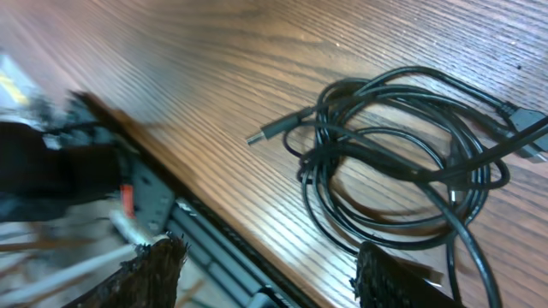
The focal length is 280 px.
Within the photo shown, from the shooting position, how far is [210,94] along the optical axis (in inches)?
11.57

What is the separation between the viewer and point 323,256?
25.0cm

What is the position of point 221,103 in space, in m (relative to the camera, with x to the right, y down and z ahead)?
(-0.052, -0.051, 0.288)

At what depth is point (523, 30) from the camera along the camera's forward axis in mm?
168

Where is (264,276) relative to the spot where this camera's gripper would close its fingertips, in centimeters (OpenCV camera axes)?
(-0.7, 8.5, 17.3)

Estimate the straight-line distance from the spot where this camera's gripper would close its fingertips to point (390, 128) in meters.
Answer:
0.15

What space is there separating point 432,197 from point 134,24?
1.211ft

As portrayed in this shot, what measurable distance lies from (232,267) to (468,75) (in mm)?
261

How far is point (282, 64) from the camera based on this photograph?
0.818 feet

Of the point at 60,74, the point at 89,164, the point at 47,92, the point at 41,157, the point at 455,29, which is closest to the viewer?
the point at 455,29

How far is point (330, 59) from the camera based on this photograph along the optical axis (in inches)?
8.95

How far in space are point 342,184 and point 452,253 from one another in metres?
0.09

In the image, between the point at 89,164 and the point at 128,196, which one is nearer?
the point at 89,164

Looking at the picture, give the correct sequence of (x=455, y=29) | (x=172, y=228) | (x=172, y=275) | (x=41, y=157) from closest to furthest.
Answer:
(x=172, y=275) < (x=455, y=29) < (x=41, y=157) < (x=172, y=228)

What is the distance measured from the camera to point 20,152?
0.23 metres

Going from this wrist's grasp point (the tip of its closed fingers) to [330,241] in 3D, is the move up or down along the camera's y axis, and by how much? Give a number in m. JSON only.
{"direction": "down", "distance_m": 0.044}

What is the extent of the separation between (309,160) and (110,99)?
312 mm

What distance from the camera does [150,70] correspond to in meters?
0.34

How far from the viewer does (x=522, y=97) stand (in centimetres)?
17.1

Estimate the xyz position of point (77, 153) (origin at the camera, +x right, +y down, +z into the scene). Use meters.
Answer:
(-0.204, 0.001, 0.289)

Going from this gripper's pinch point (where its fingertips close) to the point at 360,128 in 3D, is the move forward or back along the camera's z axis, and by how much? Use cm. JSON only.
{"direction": "forward", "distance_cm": 12.5}

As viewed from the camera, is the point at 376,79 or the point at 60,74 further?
the point at 60,74

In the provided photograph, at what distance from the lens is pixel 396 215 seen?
0.707ft

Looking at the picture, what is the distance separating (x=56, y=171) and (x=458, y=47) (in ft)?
1.12

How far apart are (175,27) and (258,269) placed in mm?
274

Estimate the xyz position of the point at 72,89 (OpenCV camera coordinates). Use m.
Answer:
(-0.311, -0.099, 0.430)

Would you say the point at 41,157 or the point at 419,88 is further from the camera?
the point at 41,157
